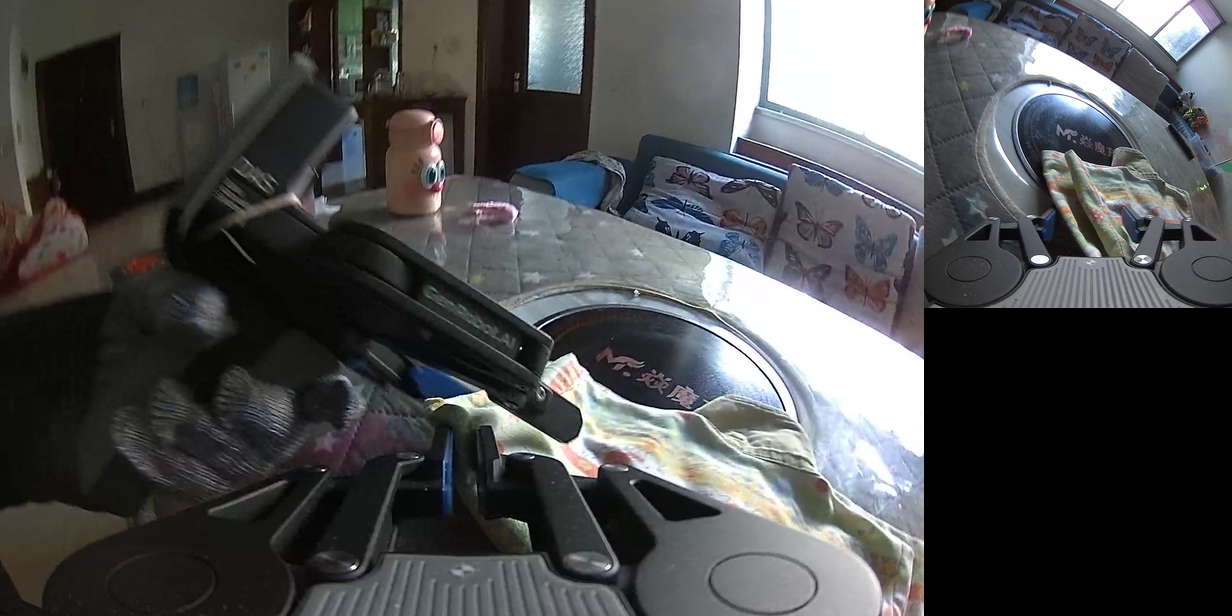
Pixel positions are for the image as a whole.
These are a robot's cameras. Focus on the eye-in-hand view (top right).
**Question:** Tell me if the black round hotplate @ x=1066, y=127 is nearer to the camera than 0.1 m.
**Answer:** Nope

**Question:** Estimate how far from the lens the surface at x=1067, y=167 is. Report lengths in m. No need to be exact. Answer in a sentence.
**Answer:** That's 0.2 m.

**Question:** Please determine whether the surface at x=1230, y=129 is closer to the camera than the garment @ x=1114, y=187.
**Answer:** Nope

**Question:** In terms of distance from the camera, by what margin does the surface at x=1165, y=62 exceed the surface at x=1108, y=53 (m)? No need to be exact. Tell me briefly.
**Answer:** Approximately 0.8 m.

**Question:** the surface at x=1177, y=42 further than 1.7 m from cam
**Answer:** Yep

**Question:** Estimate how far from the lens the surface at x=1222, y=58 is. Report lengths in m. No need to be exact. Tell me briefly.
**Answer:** 1.6 m, roughly.

